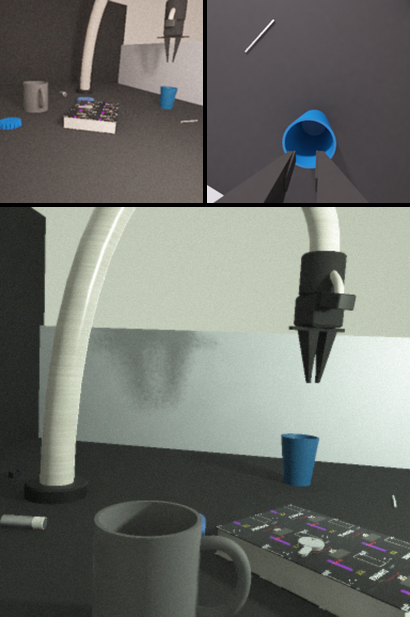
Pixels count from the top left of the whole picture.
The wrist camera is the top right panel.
The lateral offset of the driver bit at (259, 35) from the gripper fingertips is 3.4 inches left.
Looking through the wrist camera, the vertical separation between the gripper's forward line and the driver bit at (259, 35) is 4.8 inches up.
The separation between the fingertips and the cup at (309, 138) measures 7.0 inches.
Relative to the camera, the driver bit at (259, 35) sits at a depth of 11.1 inches.
